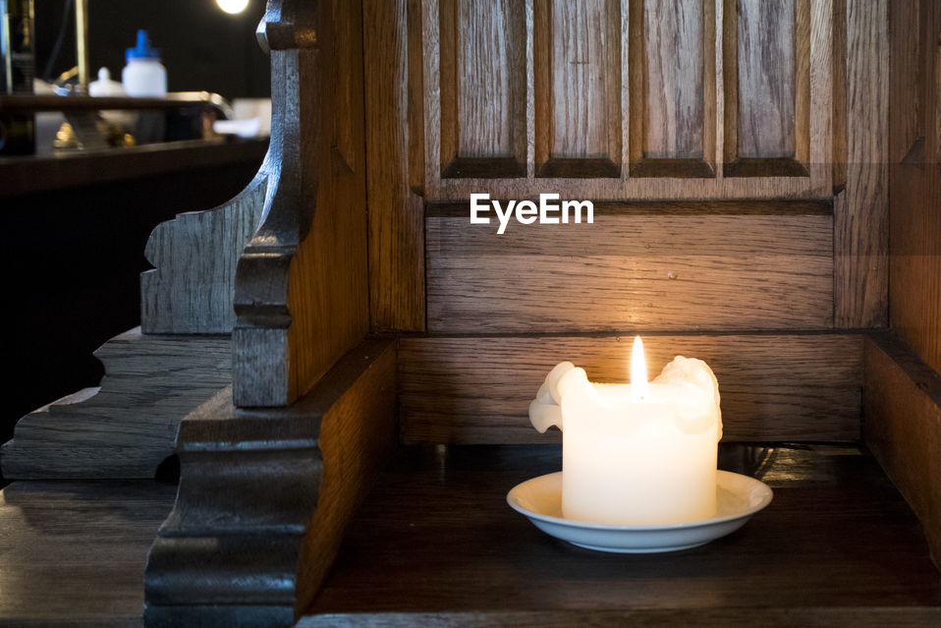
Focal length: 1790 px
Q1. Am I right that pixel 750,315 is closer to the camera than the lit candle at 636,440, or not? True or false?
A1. False

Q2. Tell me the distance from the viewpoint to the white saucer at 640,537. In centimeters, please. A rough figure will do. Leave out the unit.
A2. 96

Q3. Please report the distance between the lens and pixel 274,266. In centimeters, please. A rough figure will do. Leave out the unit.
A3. 97

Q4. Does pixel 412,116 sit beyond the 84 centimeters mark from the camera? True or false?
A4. True

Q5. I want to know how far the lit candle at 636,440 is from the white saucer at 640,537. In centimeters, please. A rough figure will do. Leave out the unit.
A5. 5

